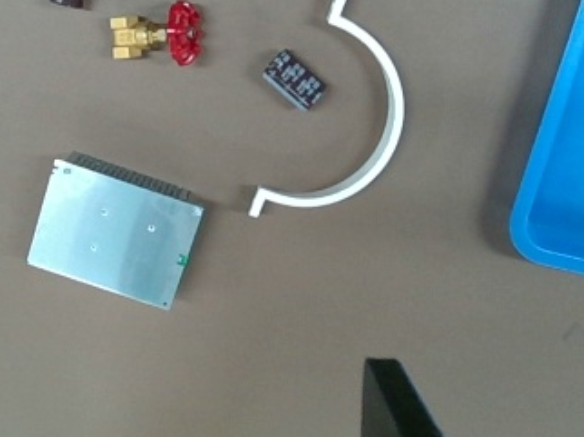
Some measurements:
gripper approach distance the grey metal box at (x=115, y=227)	42.2 cm
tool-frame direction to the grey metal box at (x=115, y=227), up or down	Down
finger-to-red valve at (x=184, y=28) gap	41.1 cm
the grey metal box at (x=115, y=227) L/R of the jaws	Left
